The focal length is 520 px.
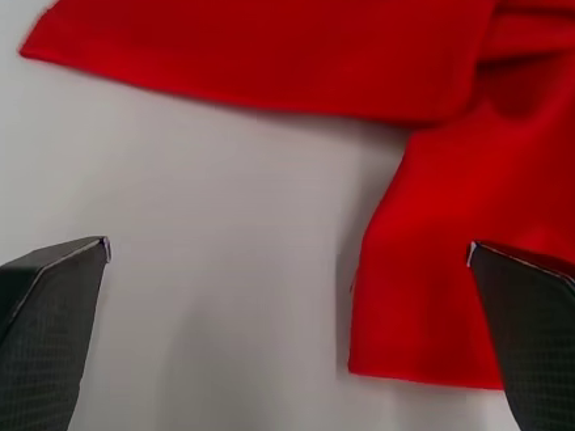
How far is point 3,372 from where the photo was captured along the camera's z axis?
2.29 inches

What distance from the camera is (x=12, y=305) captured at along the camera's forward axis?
0.204 ft

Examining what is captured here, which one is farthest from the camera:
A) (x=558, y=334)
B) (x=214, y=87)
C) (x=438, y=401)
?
(x=214, y=87)

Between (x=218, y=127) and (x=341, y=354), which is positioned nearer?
(x=341, y=354)

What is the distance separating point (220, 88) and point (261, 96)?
13 mm

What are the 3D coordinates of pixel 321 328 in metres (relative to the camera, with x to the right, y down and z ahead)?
(0.008, 0.027, 0.121)

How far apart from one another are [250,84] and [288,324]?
2.73 inches

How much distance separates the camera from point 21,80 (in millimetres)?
165

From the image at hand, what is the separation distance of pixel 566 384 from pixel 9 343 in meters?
0.073

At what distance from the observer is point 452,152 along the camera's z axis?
0.425 ft

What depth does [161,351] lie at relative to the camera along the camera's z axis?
0.378 ft

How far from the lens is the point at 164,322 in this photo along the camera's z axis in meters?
0.119

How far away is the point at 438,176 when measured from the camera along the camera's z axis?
0.415 ft

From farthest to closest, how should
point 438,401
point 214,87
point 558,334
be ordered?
point 214,87, point 438,401, point 558,334

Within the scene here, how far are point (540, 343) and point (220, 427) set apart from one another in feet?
0.215

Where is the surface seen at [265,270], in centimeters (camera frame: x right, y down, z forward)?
(-0.6, 1.4, 12.8)

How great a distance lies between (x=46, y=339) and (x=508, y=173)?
109 mm

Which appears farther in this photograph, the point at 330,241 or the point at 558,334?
the point at 330,241

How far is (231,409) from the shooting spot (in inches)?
4.33

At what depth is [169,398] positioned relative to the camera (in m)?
0.110

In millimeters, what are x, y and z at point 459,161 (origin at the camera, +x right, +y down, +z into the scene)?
(42, -13, 128)

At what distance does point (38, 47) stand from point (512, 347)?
156 mm
